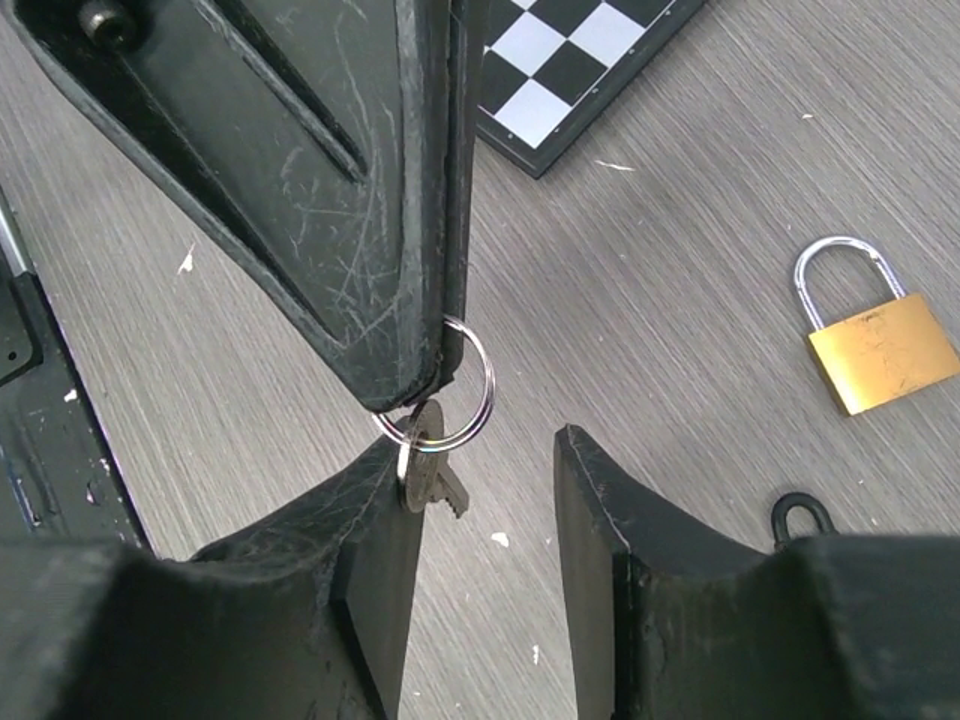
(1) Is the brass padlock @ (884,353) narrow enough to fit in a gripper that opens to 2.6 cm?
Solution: No
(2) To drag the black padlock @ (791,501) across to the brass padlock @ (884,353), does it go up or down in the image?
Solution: Up
